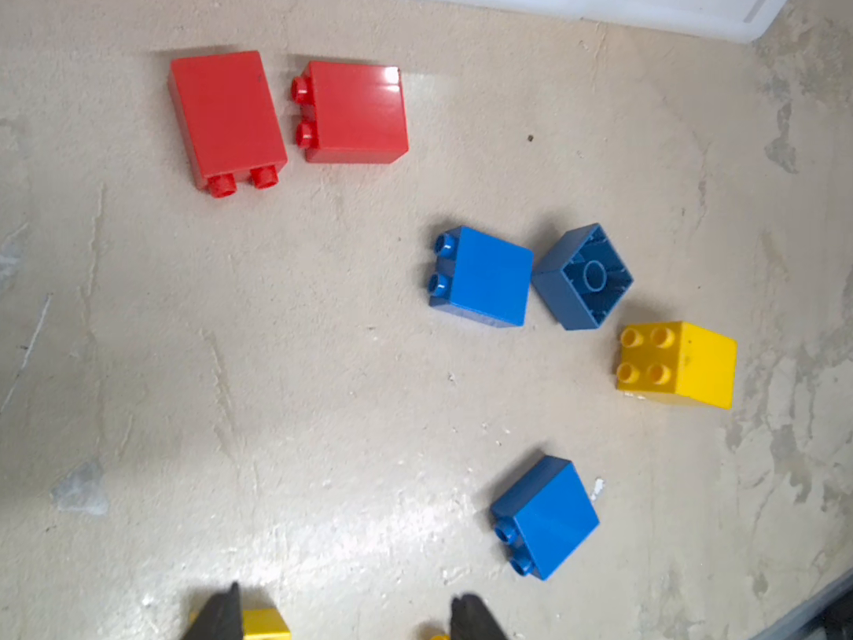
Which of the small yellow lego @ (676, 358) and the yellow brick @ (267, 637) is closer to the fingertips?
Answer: yellow brick
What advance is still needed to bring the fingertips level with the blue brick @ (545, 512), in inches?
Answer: 4.2
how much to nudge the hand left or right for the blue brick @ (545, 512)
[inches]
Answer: right by 3.4
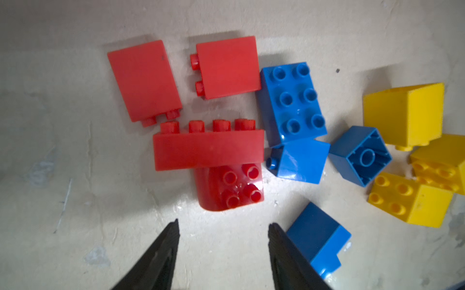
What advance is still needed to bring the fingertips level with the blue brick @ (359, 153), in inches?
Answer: 1.8
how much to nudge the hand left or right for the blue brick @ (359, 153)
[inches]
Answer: right by 4.2
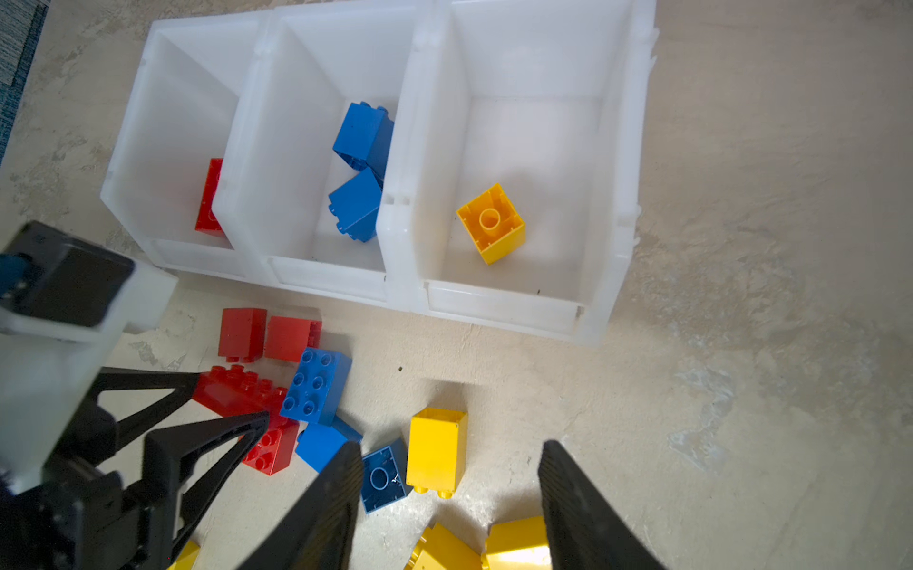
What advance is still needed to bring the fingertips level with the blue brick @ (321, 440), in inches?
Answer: 4.0
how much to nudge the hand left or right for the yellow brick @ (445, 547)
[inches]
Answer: left by 0.1
